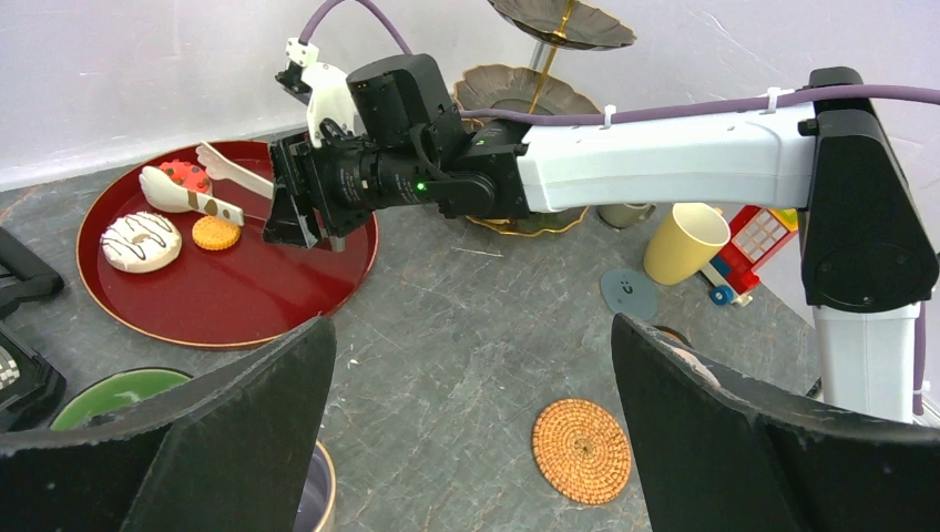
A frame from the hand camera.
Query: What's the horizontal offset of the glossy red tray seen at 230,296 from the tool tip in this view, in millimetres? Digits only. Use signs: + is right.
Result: -258
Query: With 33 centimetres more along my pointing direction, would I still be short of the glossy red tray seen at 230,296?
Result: No
